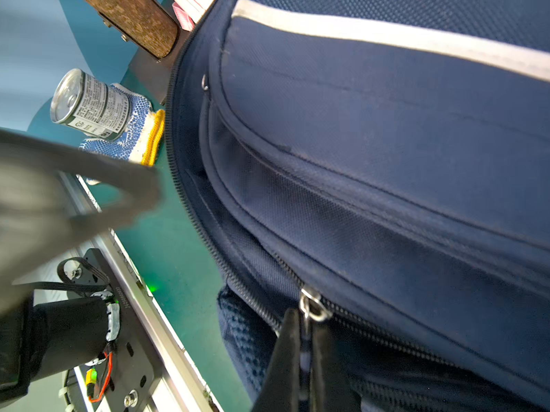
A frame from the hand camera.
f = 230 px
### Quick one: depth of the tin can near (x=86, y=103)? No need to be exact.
roughly 326mm

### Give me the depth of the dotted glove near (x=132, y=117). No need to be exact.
roughly 360mm

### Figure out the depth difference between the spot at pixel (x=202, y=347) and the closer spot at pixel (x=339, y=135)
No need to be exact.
roughly 142mm

